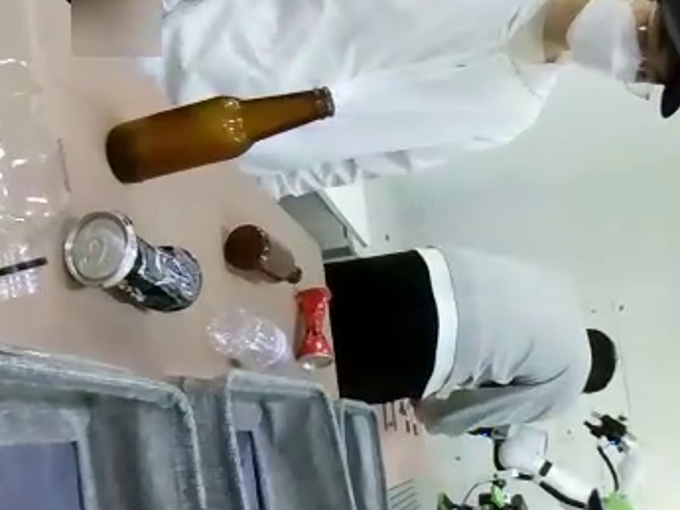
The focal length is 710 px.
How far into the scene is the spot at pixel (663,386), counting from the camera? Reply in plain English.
Roughly 339.9 centimetres.

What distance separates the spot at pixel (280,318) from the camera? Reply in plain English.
Approximately 97.5 centimetres.

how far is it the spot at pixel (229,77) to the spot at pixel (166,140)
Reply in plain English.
Just about 33.3 centimetres.

